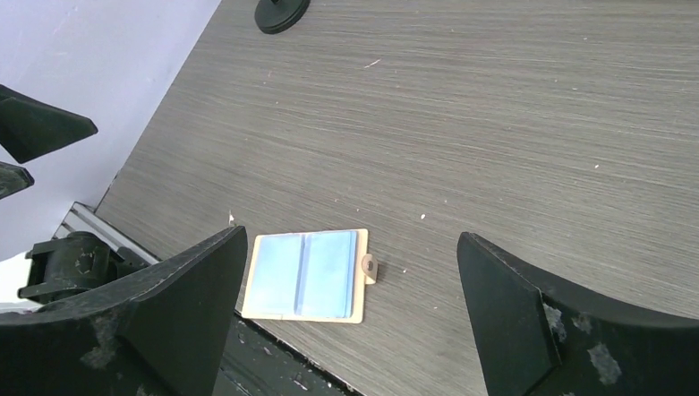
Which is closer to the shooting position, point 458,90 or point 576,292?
point 576,292

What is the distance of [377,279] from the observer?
1.365 feet

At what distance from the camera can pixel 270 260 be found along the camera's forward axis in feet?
1.586

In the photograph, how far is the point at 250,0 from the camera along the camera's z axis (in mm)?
731

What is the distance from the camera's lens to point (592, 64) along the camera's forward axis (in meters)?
0.395

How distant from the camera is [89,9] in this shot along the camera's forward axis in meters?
0.660

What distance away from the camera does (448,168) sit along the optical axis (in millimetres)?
426

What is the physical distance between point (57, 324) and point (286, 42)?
0.639m

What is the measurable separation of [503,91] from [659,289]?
0.795 feet

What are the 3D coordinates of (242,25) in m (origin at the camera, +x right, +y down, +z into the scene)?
(-0.196, -0.317, 0.710)

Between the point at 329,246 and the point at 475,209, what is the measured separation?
6.61 inches

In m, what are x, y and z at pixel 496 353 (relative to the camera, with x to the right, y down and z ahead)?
(0.042, 0.044, 0.109)

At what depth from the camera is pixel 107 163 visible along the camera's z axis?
0.760m

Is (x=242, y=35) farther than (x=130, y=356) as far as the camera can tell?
Yes

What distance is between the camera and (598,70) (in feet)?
1.281

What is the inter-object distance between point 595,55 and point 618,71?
30 mm

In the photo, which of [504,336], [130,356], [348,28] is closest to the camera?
[130,356]

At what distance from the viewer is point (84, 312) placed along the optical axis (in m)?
0.073

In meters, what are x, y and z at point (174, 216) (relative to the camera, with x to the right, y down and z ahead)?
(-0.269, 0.028, 0.599)

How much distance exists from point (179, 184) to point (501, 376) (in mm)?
609

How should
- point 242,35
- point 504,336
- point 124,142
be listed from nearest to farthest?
1. point 504,336
2. point 242,35
3. point 124,142

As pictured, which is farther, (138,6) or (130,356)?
(138,6)

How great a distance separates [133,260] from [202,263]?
552mm
